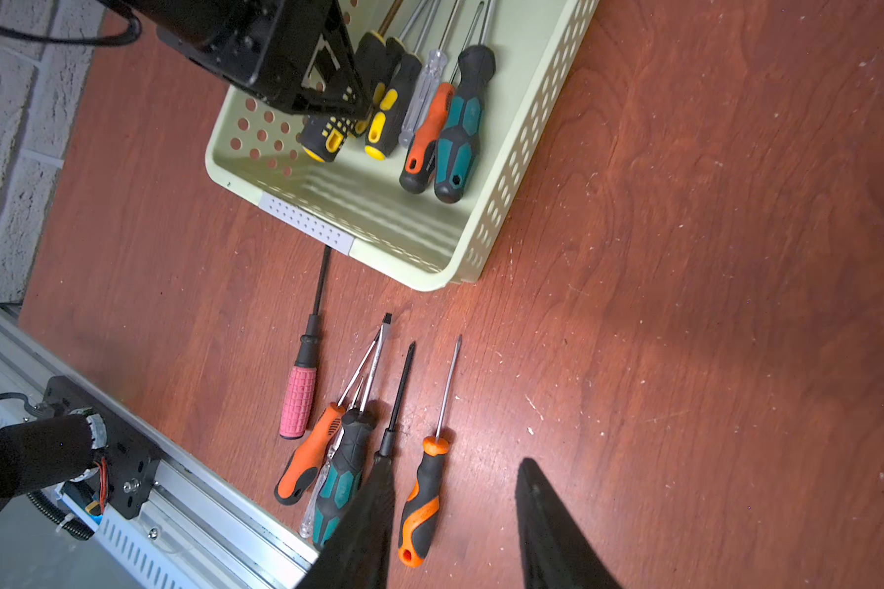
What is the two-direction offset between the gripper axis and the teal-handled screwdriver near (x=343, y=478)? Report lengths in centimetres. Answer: 9 to the left / 14 down
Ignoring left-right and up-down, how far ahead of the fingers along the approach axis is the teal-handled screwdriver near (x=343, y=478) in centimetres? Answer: 11
